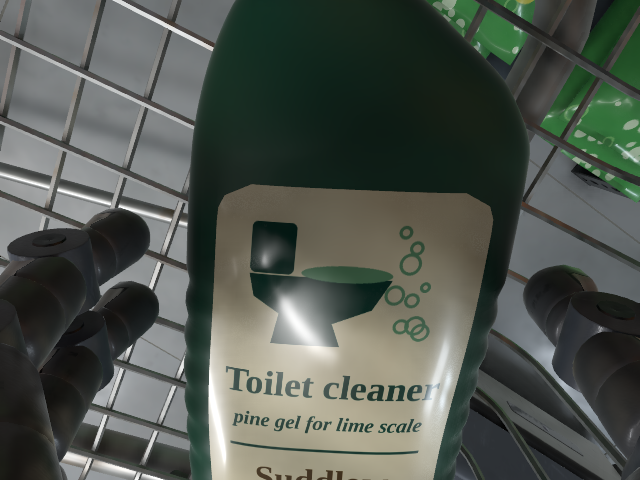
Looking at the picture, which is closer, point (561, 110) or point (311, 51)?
point (311, 51)

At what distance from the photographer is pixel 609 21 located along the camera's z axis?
425mm

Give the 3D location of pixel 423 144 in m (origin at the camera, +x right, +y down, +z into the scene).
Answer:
(0.023, -0.021, 0.097)

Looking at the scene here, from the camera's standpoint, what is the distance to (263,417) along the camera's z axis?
119 millimetres

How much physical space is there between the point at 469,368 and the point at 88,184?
69.7 cm

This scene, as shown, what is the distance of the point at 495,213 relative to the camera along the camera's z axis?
104 mm

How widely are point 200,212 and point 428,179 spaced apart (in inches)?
2.17

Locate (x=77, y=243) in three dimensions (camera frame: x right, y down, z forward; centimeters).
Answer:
(-5.4, 0.1, 9.8)

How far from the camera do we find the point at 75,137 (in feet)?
2.158

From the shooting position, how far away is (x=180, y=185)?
2.214ft

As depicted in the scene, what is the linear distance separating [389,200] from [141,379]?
0.806 m

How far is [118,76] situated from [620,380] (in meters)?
0.694

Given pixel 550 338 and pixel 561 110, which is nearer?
pixel 550 338

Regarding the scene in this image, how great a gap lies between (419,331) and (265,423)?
0.049m

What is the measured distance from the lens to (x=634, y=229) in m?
0.672

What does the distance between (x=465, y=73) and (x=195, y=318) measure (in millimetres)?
90

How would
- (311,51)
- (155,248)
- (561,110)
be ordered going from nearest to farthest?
1. (311,51)
2. (561,110)
3. (155,248)

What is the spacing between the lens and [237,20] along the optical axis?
0.102 m

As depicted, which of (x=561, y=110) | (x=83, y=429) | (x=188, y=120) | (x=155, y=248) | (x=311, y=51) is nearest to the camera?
(x=311, y=51)

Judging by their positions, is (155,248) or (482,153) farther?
(155,248)

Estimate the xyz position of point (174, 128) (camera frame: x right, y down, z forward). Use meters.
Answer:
(-0.214, -0.164, 0.649)

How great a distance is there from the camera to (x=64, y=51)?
2.037 feet

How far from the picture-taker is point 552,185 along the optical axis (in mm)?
656
